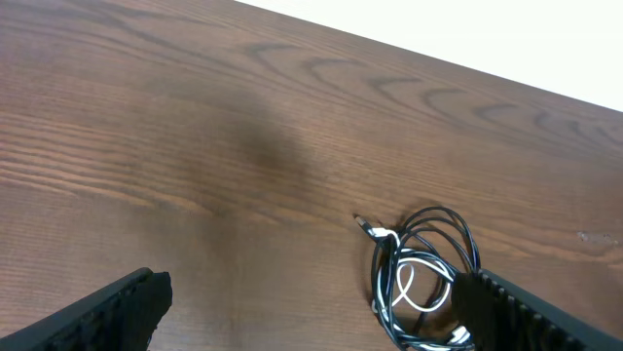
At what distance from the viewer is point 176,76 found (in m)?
0.41

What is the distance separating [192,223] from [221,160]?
0.273 ft

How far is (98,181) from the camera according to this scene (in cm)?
33.1

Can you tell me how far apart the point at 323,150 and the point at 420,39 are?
292 mm

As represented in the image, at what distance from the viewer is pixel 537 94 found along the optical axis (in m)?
0.63

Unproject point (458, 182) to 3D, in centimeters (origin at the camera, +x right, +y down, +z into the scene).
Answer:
(21.6, 1.0, 47.0)

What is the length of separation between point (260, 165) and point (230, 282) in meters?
0.14

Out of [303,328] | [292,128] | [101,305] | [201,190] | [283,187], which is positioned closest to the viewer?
[101,305]

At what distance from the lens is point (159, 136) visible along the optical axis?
0.37 m

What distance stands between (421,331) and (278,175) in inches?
9.74

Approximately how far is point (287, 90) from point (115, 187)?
0.25m

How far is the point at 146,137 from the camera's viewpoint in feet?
1.20

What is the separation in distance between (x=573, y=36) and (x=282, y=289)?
24.44 inches

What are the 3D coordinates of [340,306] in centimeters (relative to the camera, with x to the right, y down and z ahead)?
(2.9, 14.4, 34.9)

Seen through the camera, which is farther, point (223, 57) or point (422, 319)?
point (223, 57)

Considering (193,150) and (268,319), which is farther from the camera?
(193,150)

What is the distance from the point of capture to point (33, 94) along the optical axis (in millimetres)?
350

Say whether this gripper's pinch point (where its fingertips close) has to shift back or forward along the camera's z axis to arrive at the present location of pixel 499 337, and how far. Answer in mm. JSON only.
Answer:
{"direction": "back", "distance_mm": 18}

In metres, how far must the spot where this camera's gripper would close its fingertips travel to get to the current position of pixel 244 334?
0.26

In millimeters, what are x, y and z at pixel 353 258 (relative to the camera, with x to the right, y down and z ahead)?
(47, 98, 376)

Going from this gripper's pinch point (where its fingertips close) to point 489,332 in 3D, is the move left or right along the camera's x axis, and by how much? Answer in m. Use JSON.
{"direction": "right", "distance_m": 0.046}

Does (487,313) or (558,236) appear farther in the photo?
(558,236)

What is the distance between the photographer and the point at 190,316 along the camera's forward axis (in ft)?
1.00

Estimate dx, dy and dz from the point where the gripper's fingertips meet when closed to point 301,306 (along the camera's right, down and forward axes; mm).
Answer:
(-13, 106, 242)

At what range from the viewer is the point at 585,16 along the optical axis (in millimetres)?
495

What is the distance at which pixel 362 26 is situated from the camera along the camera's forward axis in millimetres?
530

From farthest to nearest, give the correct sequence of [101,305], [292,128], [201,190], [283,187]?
[292,128] → [283,187] → [201,190] → [101,305]
